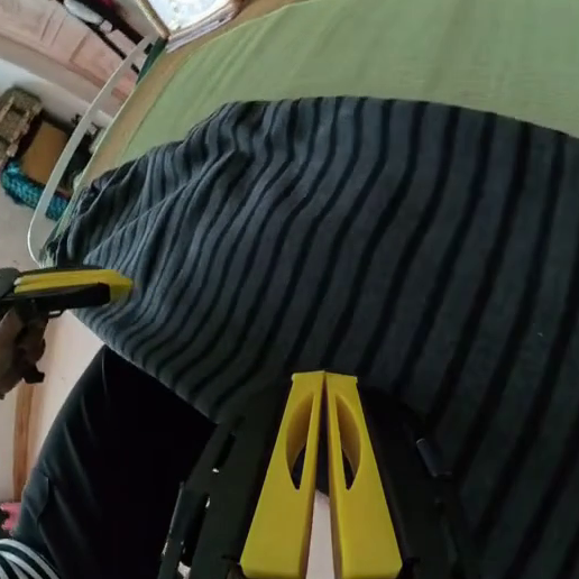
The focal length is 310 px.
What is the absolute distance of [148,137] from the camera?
0.73m

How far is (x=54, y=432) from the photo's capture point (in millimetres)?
385

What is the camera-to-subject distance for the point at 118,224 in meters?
0.53

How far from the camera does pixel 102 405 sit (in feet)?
1.34

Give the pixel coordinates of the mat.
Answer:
[475, 29]

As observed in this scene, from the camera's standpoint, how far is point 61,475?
13.22 inches

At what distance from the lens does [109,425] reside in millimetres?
391

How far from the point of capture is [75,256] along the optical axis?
0.57m
